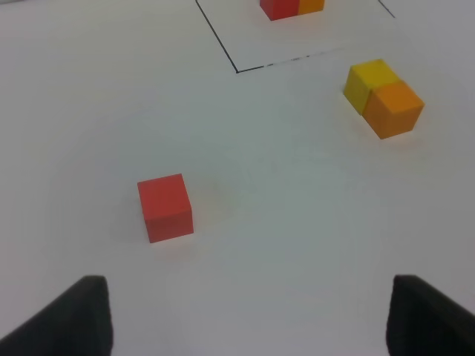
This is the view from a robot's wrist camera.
Mirror the photo across its vertical centre line. From the yellow block at x=368, y=76, which way is the red block at x=164, y=196 now, right or left? Return JSON.

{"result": "right"}

Measuring distance in pixels from the image's bottom edge, which of the red block at x=164, y=196 or the yellow block at x=368, y=76 is farther? Return JSON.

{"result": "the yellow block"}

If we want the orange block at x=393, y=110 and the red block at x=164, y=196 less likely to touch, which way should the red block at x=164, y=196 be nudged sideways in the picture, left or right? Return JSON.

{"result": "left"}

In OpenGL-style texture coordinates with v = 0 at the bottom of the image, which has the smaller v, the red block at x=164, y=196 or the yellow block at x=368, y=76? Return JSON.

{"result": "the red block"}

If the arm reached for the image centre instead of the yellow block at x=368, y=76, which way would it be off from the yellow block at x=368, y=76, right or left? Return JSON.

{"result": "left"}

